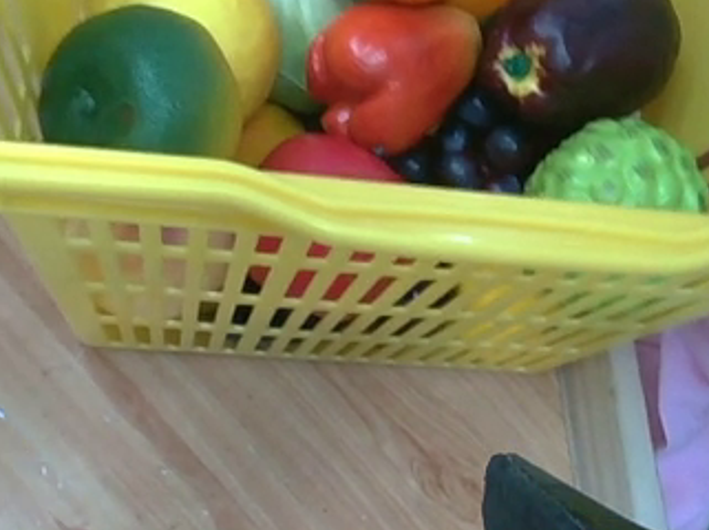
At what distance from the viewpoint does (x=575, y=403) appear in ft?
1.574

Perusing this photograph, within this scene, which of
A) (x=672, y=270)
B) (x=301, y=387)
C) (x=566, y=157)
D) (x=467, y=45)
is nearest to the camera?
(x=672, y=270)

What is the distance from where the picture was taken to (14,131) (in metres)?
0.287

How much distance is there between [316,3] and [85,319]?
0.580 feet

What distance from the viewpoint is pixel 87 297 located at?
0.340 metres

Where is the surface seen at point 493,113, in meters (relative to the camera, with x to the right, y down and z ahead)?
(0.061, -0.066, 0.399)

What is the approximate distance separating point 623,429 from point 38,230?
306 millimetres

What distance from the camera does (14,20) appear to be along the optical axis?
0.279 meters

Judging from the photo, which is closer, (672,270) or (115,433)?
(672,270)

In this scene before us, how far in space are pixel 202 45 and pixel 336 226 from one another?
0.122 meters

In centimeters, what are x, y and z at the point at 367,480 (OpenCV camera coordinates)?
(0.7, 11.3, 44.4)

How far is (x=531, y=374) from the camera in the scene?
493 millimetres

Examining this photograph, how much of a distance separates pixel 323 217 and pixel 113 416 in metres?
0.247

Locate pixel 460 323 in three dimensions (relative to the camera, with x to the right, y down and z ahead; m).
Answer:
(0.045, 0.026, 0.376)

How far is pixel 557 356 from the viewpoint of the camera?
440mm

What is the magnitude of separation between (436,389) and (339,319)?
12.5 centimetres

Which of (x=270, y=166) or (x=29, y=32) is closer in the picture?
(x=29, y=32)

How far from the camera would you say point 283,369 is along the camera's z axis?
45.6 centimetres

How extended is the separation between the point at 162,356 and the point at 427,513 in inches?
6.36

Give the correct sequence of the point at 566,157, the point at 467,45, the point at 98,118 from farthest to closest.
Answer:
1. the point at 467,45
2. the point at 566,157
3. the point at 98,118

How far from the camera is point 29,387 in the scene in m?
0.417

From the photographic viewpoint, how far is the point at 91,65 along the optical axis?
0.984 ft

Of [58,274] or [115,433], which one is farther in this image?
[115,433]
